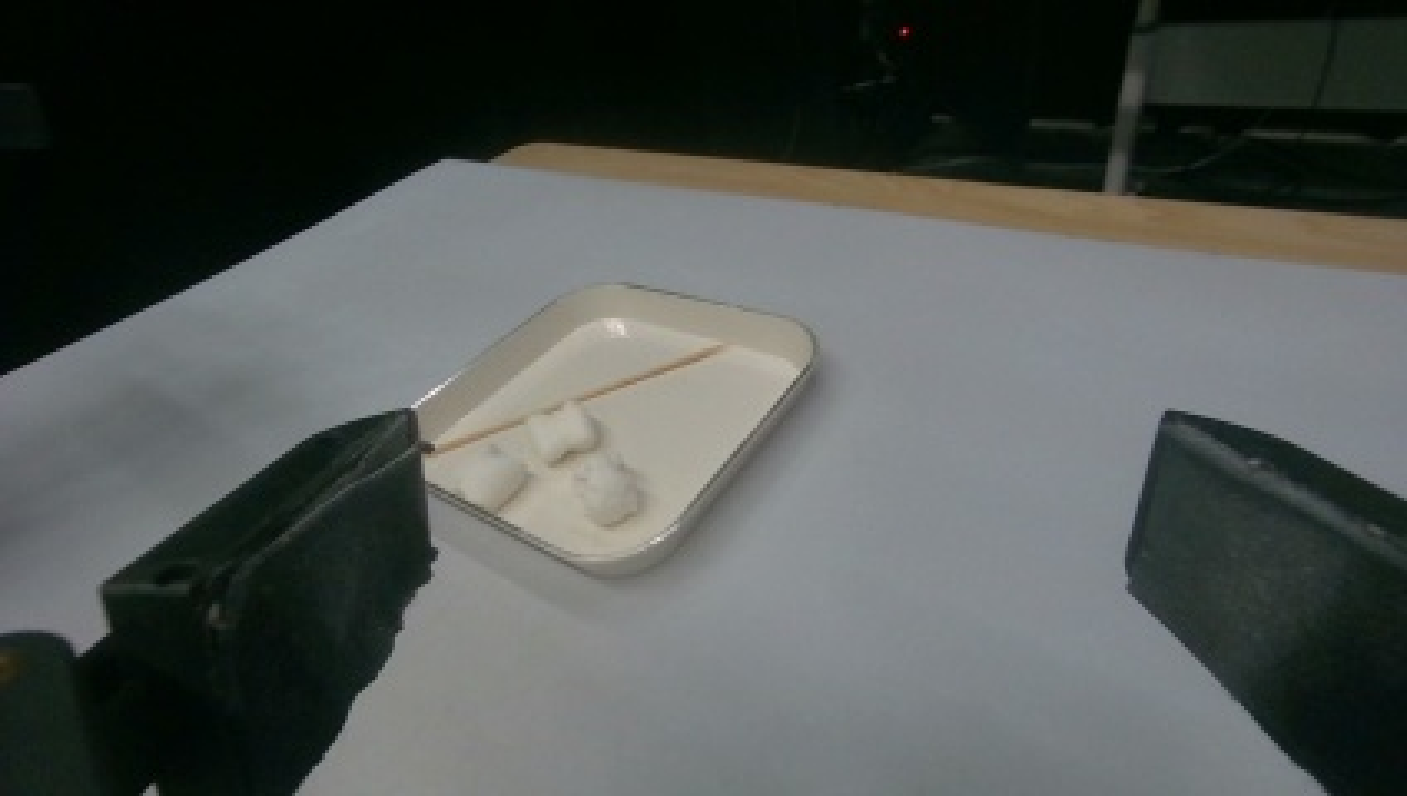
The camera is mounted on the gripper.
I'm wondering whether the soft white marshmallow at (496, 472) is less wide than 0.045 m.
yes
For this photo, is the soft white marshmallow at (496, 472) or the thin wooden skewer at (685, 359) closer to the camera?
soft white marshmallow
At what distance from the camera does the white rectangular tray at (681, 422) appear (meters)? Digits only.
0.309
